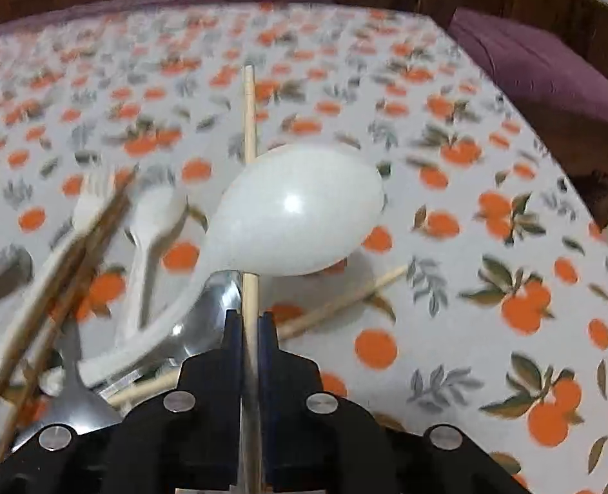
Depth of the big white ladle spoon @ 296,211 from the viewer? Give it in inches. A rough figure will do.
5
Depth of point 327,373 from the viewer? Give it in inches. A rough figure will do.
7
Depth of point 45,129 from the viewer? Give it in inches. A rough figure will do.
11
Depth of point 469,182 from the viewer? Give it in inches. A rough figure will do.
11
Depth of point 487,136 from the viewer? Give it in inches. A rough figure will do.
13
Depth of point 292,37 from the viewer? Give it in inches. A rough figure will do.
17
Estimate depth: point 137,302. Give it in inches. A rough figure will do.
7
Estimate the distance between the camera and point 104,339. Give it in inches. A rough figure will do.
7
